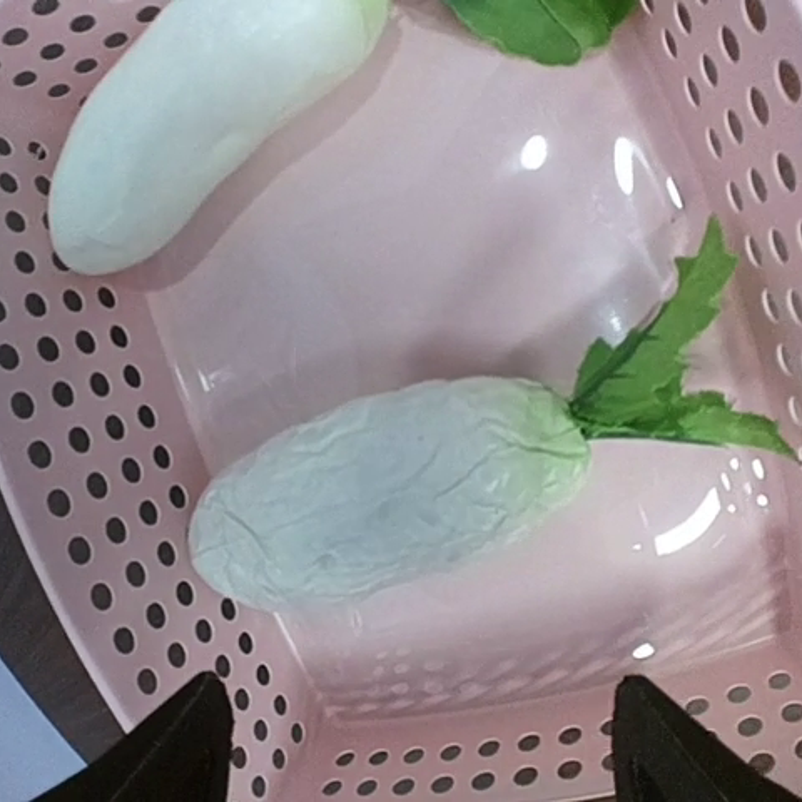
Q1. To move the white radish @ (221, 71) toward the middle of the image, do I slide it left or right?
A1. right

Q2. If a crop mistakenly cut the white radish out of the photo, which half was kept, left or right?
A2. right

